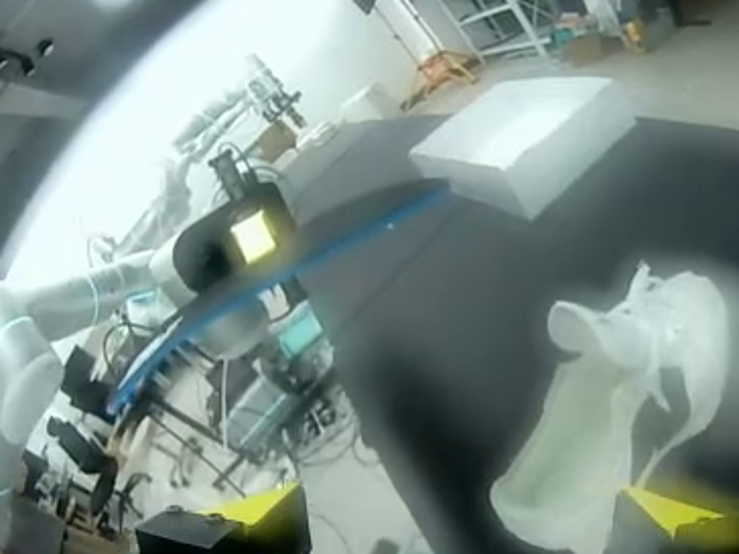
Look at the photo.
3D distance between the point at [608, 321] and the point at [277, 374]: 7ft
the point at [269, 354] camera distance: 8ft
farther-by the point at [309, 335] vs the point at [608, 321]: 7ft
depth of the point at [407, 17]: 14ft
point-to-point distance the point at [171, 216]–the point at [309, 335]: 3ft
the point at [277, 374] distance from lens: 7ft
the point at [171, 216] camera distance: 6ft
the point at [269, 354] / the point at [252, 250] distance: 8ft
